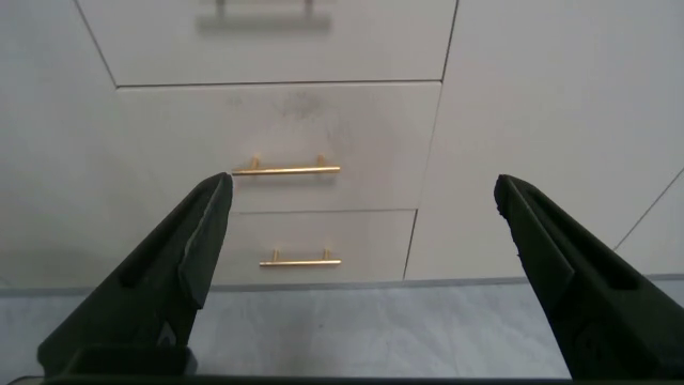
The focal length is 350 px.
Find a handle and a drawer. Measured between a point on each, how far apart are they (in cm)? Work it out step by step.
Handle: pixel (319, 262), depth ≈ 60.2 cm
Drawer: pixel (276, 41), depth ≈ 36.6 cm
Gap across the image ≈ 28.2 cm
Depth gap = 60.2 − 36.6 = 23.6 cm
Total distance = √(gap across the image² + depth gap²) = √(28.2² + 23.6²) = 36.8 cm
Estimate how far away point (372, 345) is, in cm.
69.9
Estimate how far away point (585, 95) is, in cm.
42.2
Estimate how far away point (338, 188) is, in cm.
51.4
